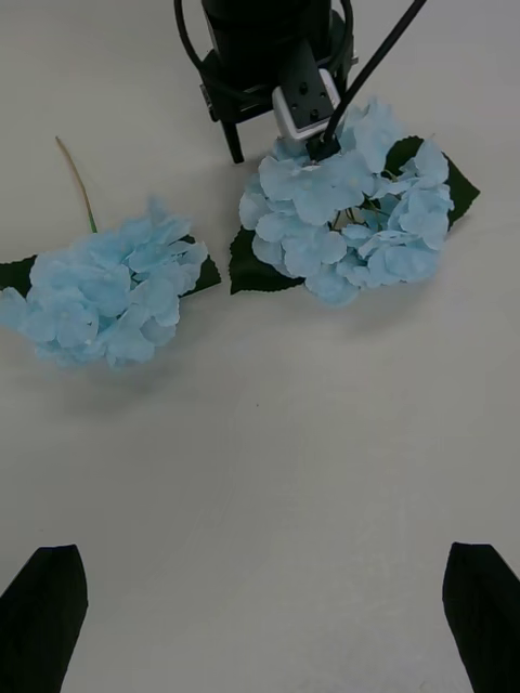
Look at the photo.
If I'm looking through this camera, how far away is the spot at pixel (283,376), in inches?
13.9 inches

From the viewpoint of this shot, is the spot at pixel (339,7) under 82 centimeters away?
yes

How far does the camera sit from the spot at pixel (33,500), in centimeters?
33.6 centimeters

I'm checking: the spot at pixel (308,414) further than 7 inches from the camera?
yes

